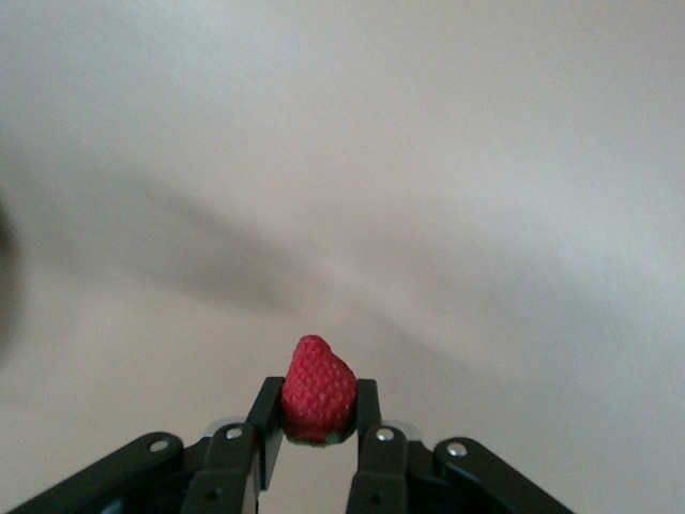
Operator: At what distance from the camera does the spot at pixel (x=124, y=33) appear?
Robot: 199 millimeters
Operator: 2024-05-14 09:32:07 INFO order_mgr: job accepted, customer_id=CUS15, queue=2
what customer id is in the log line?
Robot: CUS15
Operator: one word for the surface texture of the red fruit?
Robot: Bumpy
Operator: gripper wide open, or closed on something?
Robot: Closed on the strawberry
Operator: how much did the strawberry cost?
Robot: Can't tell from the photo
